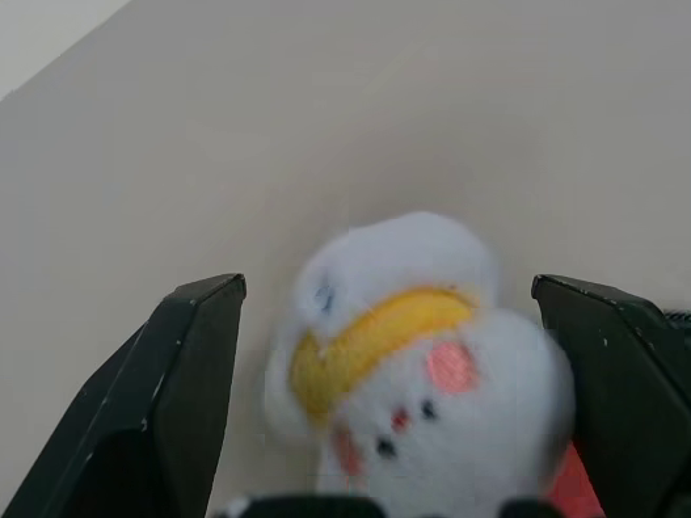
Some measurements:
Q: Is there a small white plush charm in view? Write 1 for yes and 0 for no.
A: 1
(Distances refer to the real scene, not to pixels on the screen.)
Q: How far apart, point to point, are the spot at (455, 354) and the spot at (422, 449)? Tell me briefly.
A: About 15 mm.
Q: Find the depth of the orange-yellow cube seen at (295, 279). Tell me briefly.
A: I can't spot any orange-yellow cube.
